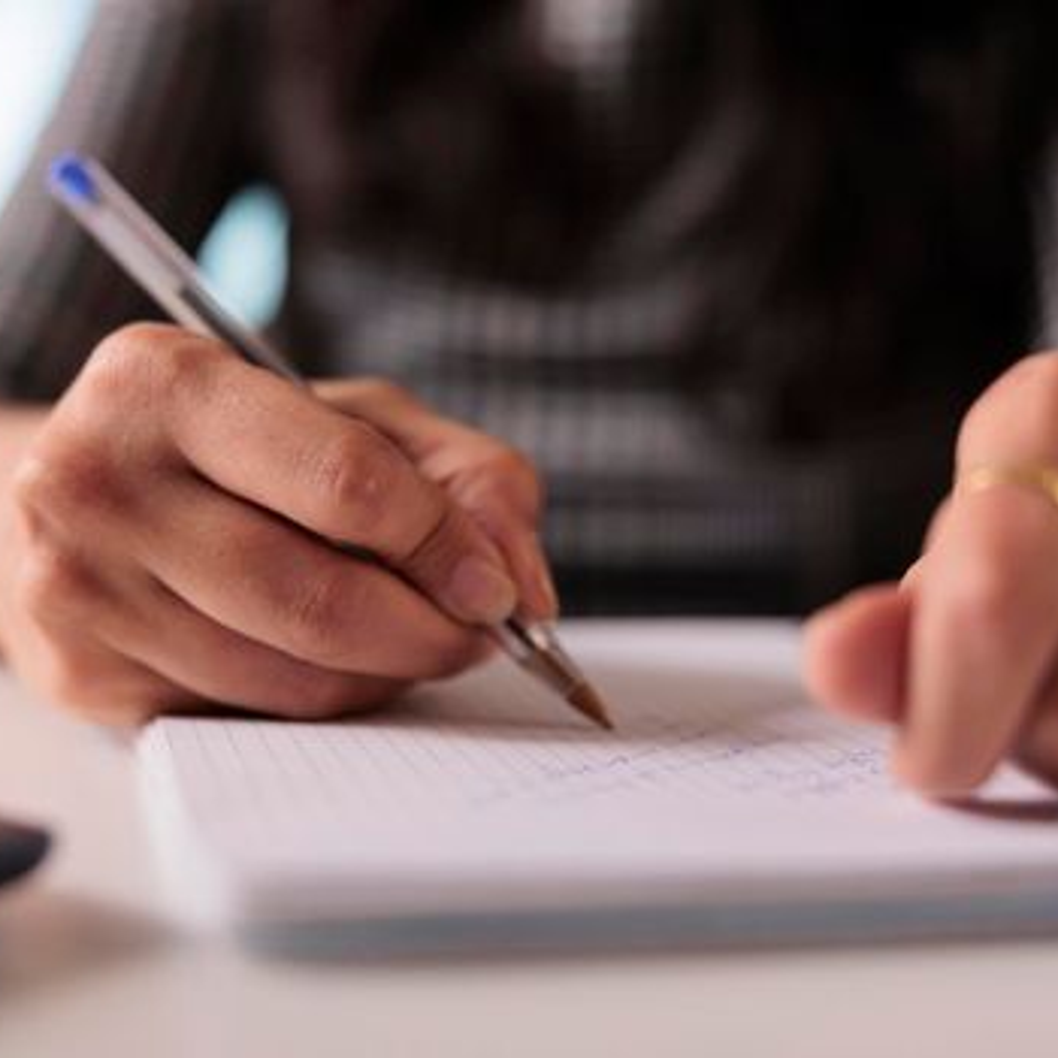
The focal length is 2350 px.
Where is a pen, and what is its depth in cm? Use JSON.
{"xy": [231, 331], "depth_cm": 41.5}
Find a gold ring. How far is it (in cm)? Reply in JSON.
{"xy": [1035, 482], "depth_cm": 32.0}
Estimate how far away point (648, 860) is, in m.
0.304
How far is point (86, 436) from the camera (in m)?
0.393
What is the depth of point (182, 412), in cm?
38.0
